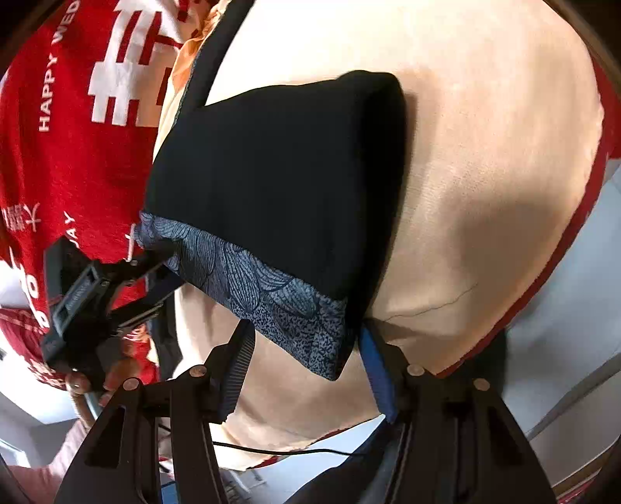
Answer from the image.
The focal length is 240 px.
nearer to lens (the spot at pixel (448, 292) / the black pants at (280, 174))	the spot at pixel (448, 292)
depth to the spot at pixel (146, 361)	0.825 metres
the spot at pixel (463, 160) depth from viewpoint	0.071 metres
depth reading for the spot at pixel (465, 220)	0.077 metres
